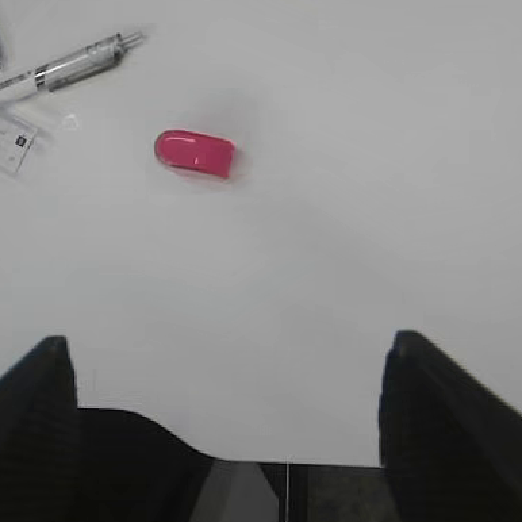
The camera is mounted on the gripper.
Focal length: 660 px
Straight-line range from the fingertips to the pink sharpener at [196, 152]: 21.0 cm.
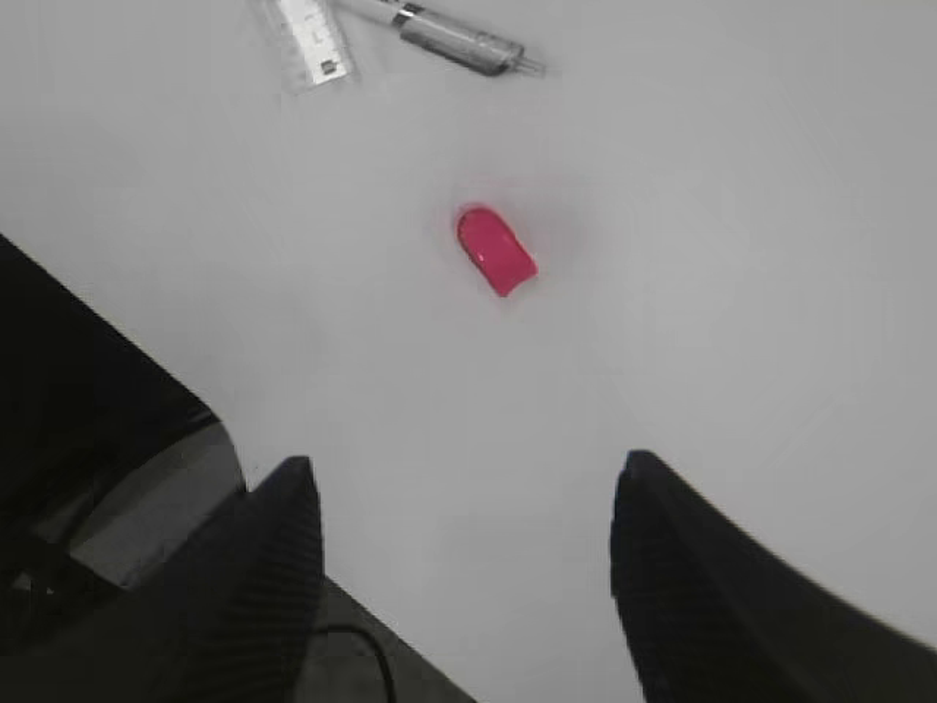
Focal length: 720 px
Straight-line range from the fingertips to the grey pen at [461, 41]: 21.6 cm.
